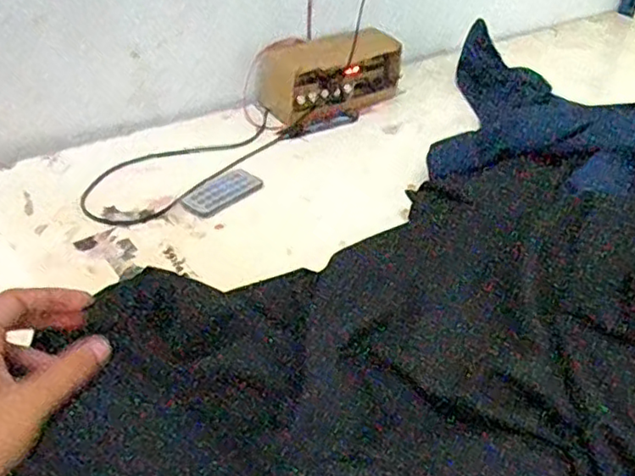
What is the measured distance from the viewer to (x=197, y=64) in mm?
765

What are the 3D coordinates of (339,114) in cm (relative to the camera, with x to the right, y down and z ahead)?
(2.9, -15.8, 80.1)

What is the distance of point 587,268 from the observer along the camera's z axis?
1.530 ft

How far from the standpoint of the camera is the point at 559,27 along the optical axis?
108.4 cm

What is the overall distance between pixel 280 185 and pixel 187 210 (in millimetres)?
100

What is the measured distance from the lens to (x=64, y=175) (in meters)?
0.670

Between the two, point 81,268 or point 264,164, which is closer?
point 81,268

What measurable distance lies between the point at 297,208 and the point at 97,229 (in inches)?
7.58

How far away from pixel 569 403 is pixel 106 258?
0.413 meters

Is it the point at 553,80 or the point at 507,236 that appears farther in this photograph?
the point at 553,80

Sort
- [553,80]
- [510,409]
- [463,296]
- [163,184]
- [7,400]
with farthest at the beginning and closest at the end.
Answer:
[553,80], [163,184], [463,296], [510,409], [7,400]

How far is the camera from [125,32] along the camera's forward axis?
0.709m

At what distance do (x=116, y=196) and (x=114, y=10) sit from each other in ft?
0.674

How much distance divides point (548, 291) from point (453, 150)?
22.5 cm

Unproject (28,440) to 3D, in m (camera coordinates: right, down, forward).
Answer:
(-0.153, 0.107, 0.344)

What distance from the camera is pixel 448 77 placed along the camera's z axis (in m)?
0.909

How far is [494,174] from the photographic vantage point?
22.90 inches

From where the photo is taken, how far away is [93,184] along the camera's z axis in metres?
0.661

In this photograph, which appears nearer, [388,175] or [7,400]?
[7,400]

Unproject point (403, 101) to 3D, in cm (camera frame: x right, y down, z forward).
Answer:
(11.6, -18.6, 84.3)

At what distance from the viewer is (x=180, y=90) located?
77.4 centimetres

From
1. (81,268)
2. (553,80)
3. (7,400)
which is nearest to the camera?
(7,400)

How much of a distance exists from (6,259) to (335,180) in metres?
0.326
